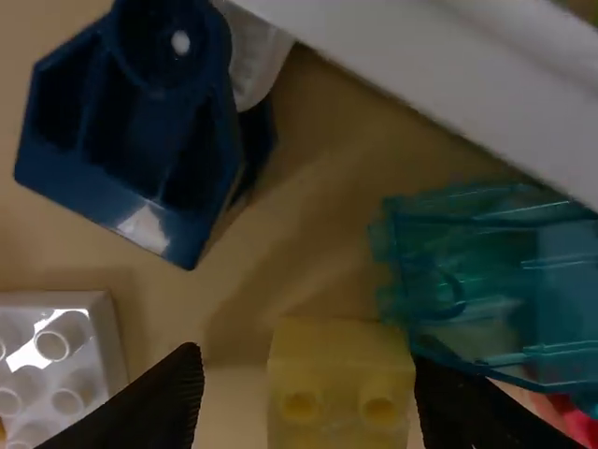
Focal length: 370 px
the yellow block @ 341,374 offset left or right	0.7 centimeters right.
